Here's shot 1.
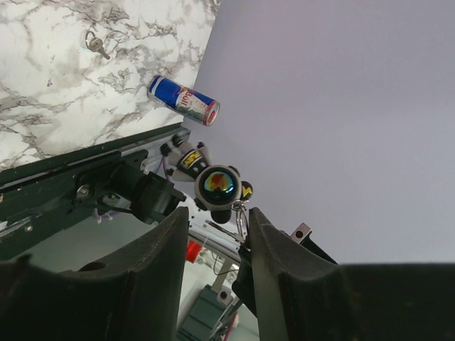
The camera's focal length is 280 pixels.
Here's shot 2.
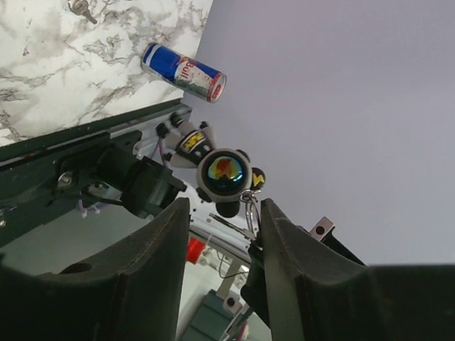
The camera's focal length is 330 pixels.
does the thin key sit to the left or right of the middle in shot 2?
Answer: Left.
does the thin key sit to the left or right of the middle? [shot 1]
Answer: Left.
